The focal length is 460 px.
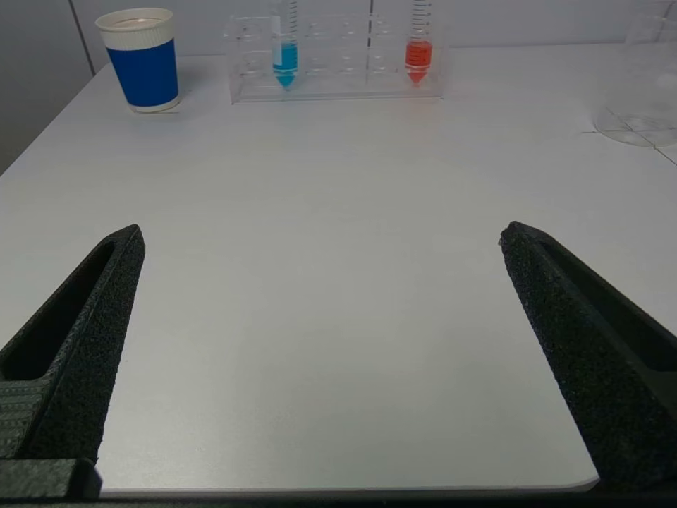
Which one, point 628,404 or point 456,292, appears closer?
point 628,404

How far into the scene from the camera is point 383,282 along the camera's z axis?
30.9cm

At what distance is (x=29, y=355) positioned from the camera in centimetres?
7.5

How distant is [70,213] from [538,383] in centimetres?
35.9

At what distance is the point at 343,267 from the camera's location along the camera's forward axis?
1.047ft

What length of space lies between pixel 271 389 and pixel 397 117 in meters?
0.345

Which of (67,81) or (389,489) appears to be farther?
(67,81)

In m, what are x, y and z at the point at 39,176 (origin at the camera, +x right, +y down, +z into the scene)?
(-0.279, -0.072, 0.396)

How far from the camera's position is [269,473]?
0.700 feet

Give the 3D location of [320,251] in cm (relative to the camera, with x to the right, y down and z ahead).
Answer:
(-1.4, -0.2, 33.0)

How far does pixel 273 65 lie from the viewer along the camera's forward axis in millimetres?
513

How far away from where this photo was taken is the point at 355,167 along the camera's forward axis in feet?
1.364

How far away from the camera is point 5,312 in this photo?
279mm

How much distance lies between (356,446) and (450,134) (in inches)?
13.37

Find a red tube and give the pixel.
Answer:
(418, 61)

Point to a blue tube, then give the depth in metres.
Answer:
(285, 61), 0.507 metres

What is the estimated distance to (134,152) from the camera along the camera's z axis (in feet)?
1.408

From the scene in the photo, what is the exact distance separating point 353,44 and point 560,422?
52.1 cm

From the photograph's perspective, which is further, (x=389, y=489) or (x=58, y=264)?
(x=58, y=264)
